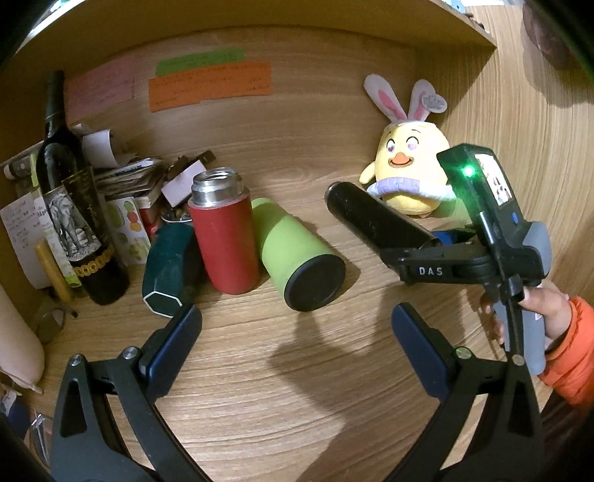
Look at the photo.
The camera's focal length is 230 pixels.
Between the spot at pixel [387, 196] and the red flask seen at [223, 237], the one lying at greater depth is the spot at pixel [387, 196].
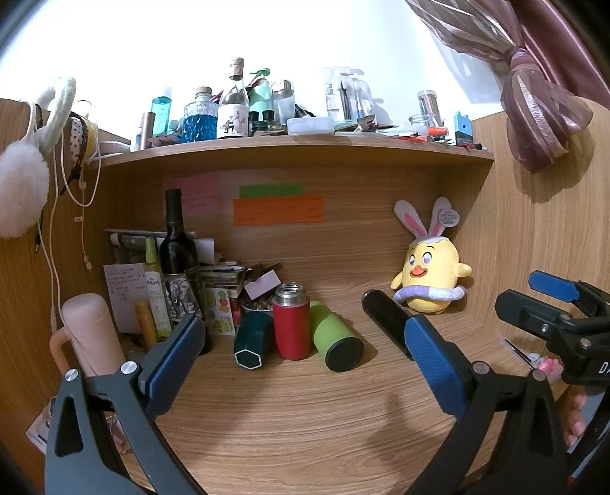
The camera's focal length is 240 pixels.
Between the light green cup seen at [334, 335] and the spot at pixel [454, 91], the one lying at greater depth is the spot at pixel [454, 91].
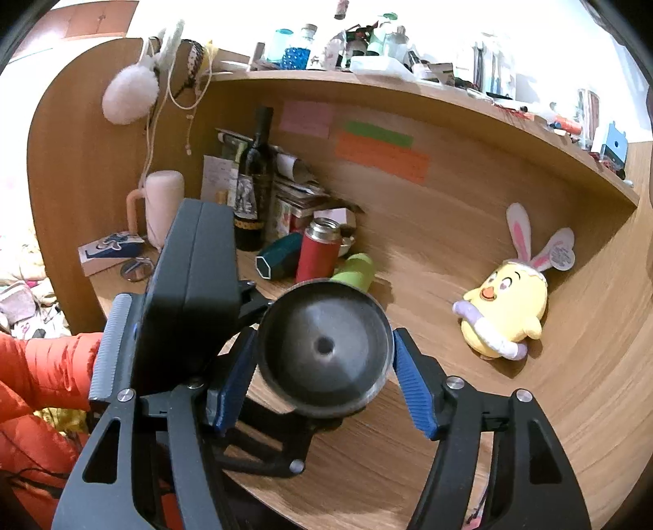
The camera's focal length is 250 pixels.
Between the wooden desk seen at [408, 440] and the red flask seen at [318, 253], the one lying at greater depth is the red flask.
